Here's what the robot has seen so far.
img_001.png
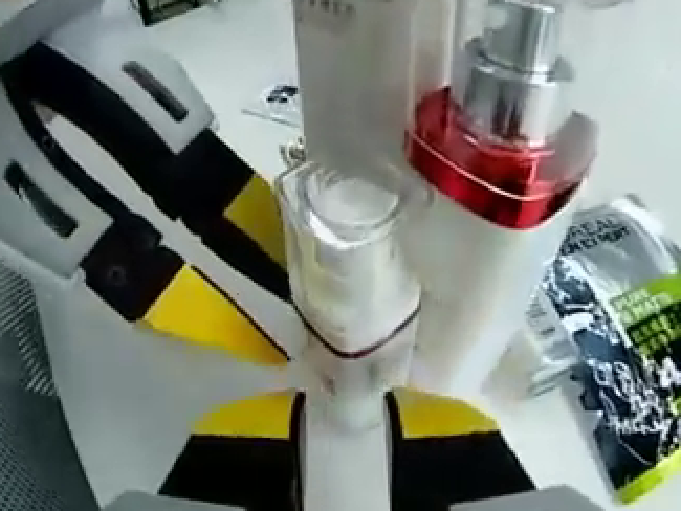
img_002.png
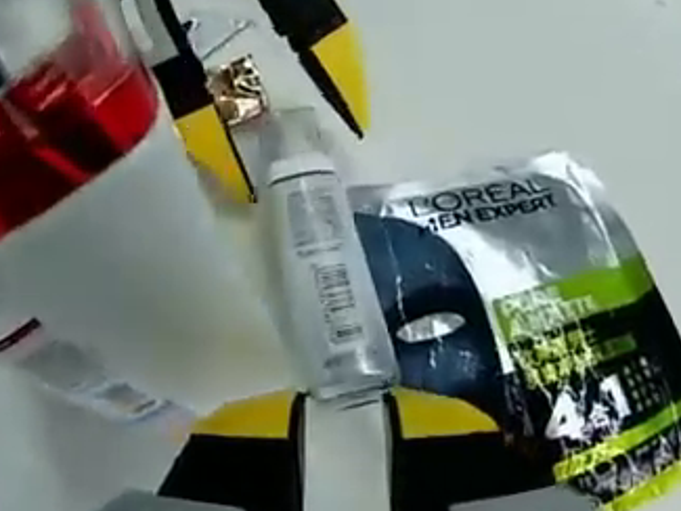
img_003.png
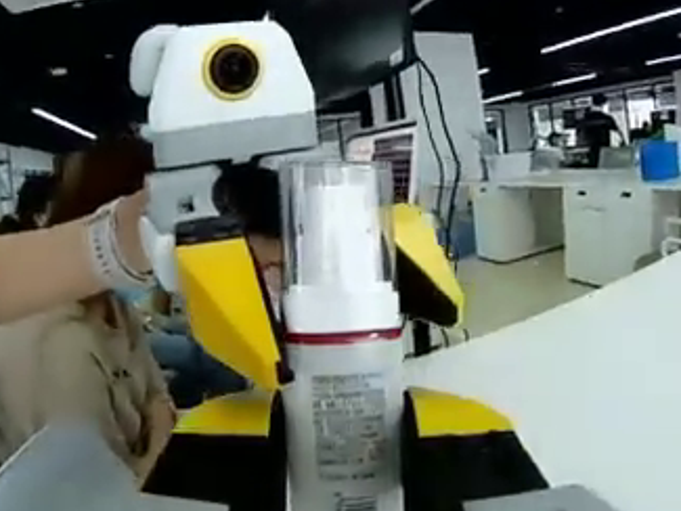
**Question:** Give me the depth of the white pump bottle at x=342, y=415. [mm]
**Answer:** The white pump bottle at x=342, y=415 sits about 98 millimetres away.

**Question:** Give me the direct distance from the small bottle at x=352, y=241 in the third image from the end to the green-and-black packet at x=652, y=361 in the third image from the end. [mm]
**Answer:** About 181 millimetres, straight-line.

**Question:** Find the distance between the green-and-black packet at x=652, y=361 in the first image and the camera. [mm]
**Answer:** Approximately 173 millimetres.

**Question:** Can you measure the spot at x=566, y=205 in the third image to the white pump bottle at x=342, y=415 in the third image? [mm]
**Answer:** Around 3137 millimetres.

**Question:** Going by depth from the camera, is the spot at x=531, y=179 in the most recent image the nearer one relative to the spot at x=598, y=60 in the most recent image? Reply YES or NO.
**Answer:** YES

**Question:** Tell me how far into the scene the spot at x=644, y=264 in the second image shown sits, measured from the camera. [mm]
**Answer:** I'd estimate 156 millimetres.

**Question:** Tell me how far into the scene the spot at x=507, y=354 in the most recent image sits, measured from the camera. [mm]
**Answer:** Roughly 641 millimetres.

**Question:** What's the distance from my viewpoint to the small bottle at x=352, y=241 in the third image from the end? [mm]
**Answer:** 87 millimetres from the camera.

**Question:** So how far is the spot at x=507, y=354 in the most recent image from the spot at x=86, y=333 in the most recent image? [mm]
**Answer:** Approximately 620 millimetres.

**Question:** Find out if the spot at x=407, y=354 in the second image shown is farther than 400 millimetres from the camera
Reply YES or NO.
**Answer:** NO

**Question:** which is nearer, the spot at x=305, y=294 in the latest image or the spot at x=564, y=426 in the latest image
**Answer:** That would be the spot at x=305, y=294 in the latest image.

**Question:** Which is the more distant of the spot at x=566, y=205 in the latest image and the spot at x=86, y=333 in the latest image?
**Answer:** Farther: the spot at x=566, y=205 in the latest image

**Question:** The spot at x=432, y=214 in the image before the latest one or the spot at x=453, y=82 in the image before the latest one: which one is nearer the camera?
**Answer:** The nearer one is the spot at x=432, y=214 in the image before the latest one.

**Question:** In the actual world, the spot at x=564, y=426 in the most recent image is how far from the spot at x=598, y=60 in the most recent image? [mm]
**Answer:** About 5821 millimetres, straight-line.

